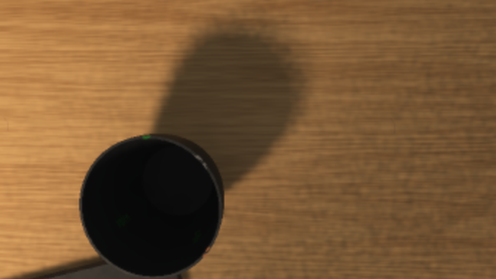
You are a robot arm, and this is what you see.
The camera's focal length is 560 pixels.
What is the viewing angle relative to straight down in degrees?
roughly 6 deg

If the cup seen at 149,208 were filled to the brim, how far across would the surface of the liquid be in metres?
roughly 0.069 meters

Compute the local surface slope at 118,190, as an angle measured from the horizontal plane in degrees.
roughly 80 deg

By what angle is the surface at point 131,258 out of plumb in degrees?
roughly 3 deg

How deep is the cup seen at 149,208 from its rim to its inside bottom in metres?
roughly 0.083 meters

